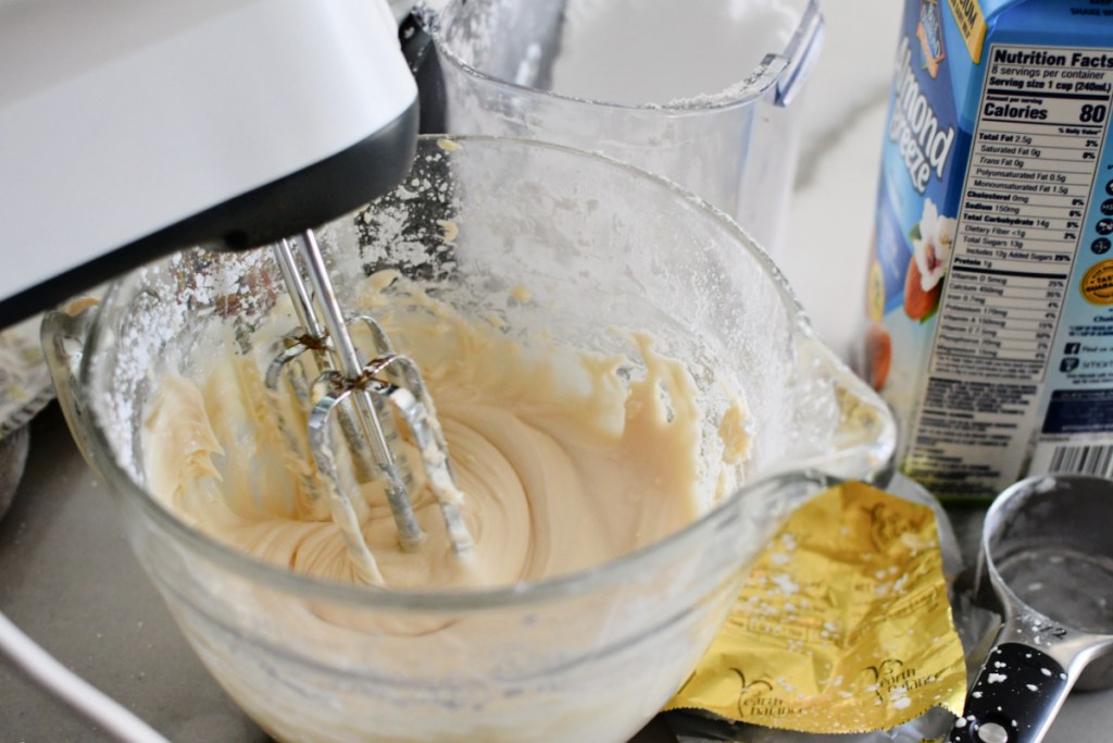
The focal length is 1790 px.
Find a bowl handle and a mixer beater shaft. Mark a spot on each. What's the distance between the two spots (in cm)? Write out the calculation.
Bowl handle: pixel (70, 363), depth ≈ 56.9 cm
Mixer beater shaft: pixel (361, 408), depth ≈ 57.9 cm
Gap in the image plane ≈ 9.3 cm
Depth gap = 57.9 − 56.9 = 1.0 cm
Total distance = √(gap in the image plane² + depth gap²) = √(9.3² + 1.0²) = 9.4 cm
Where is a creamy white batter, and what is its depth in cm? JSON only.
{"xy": [500, 433], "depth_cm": 67.9}
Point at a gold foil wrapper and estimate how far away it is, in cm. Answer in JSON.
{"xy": [837, 622], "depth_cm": 66.7}
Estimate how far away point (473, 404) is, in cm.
69.3
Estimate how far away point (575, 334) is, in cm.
68.2
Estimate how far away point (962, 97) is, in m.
0.622
